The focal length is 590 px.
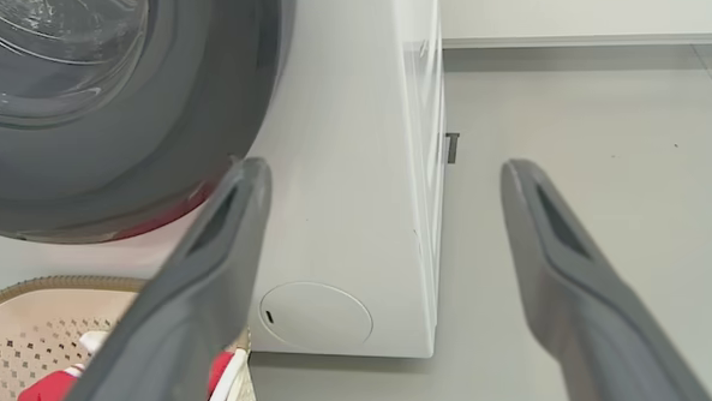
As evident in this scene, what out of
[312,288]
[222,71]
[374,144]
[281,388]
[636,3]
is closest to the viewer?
[222,71]

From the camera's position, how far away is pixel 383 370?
60.5 centimetres

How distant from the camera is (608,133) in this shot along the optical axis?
0.879 meters

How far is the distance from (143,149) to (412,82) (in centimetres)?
19.3

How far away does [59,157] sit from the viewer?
430 millimetres

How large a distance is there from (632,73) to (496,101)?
9.83 inches

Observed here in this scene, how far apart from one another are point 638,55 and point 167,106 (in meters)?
0.943

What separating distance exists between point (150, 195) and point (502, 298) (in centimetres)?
40.6

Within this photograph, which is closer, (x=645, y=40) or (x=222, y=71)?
(x=222, y=71)

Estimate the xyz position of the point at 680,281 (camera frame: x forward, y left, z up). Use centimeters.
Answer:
(65.0, -35.9, -8.9)

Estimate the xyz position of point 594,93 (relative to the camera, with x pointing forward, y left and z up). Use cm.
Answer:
(97.0, -39.8, 18.1)

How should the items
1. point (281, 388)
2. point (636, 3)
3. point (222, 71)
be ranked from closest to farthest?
1. point (222, 71)
2. point (281, 388)
3. point (636, 3)

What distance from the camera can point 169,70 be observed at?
0.371m

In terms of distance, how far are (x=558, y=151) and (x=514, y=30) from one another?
249 mm

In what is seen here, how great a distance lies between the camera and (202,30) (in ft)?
1.127

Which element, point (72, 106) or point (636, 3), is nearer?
point (72, 106)

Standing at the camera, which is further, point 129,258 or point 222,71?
point 129,258

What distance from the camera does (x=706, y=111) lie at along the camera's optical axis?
89.4 cm

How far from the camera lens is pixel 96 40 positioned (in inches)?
17.28

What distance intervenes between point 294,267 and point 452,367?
20.5 cm

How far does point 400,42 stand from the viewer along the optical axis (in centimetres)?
37.1

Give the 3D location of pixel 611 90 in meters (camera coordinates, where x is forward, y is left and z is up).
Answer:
(0.969, -0.426, 0.185)

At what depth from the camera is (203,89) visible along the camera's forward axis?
1.195 ft
